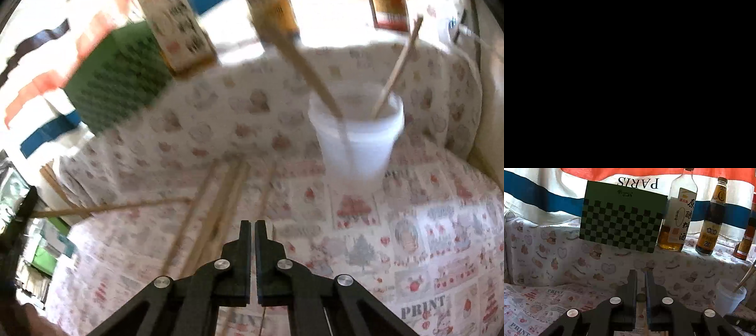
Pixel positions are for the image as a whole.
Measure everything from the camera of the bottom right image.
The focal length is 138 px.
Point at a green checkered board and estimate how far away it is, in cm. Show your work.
Location: (621, 218)
Endpoints: (582, 208), (660, 225)
Size in pixels = √((660 − 582)² + (225 − 208)²) = 80 px
Actual size ≈ 17.1 cm
Depth = focal length × actual size ÷ size in pixels = 138 × 17.1 ÷ 80 = 29.5 cm
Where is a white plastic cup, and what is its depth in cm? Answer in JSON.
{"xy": [729, 301], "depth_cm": 26.7}
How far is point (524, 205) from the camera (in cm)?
26.6
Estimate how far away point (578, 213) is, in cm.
35.5
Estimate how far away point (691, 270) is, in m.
0.350
